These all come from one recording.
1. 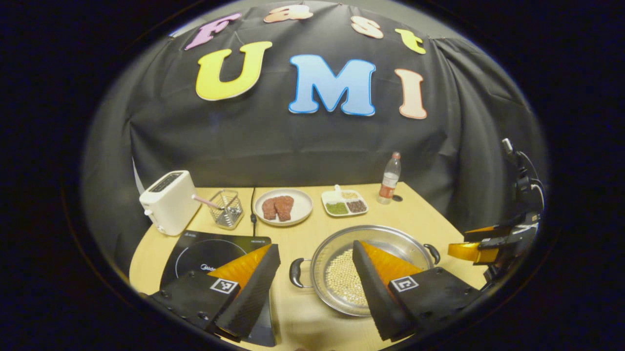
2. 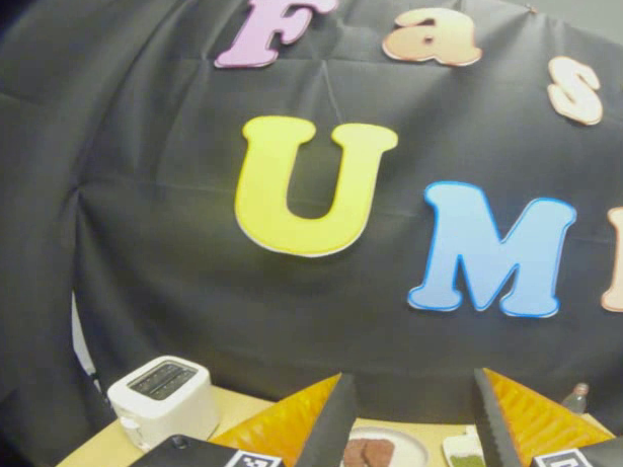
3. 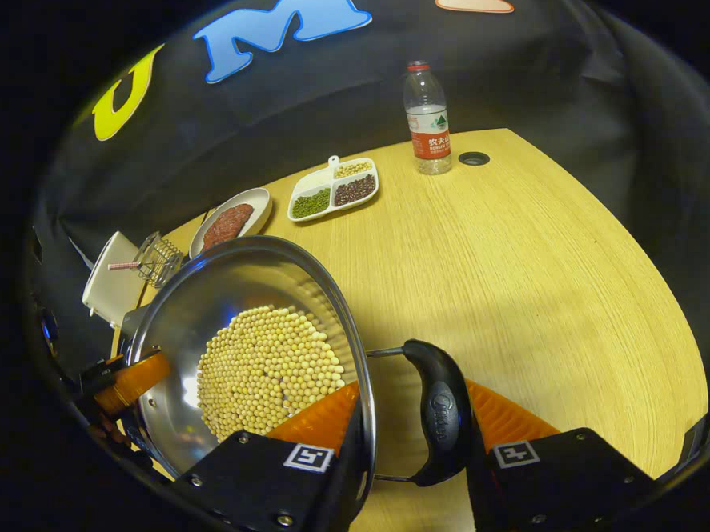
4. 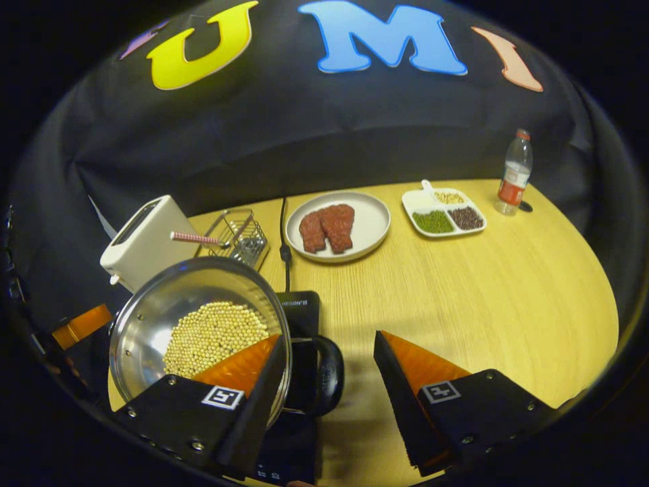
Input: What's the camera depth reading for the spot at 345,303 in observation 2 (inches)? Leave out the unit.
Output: 28.2
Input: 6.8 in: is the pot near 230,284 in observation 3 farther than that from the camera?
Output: yes
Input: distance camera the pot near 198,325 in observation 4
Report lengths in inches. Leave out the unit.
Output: 8.7
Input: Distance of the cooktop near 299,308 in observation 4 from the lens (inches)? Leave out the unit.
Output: 9.7
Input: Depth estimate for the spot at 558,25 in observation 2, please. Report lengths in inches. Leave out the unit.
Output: 25.3
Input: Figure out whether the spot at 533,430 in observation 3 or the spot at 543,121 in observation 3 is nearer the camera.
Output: spot at 533,430 in observation 3
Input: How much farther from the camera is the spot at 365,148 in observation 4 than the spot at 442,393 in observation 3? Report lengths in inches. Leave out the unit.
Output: 14.4
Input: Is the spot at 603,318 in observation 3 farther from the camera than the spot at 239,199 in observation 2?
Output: no
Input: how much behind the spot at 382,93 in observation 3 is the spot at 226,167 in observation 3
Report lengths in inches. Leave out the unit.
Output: 5.1
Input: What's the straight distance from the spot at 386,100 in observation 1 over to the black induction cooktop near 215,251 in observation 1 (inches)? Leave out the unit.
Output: 36.2
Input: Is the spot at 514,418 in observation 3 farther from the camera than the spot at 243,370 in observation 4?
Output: no
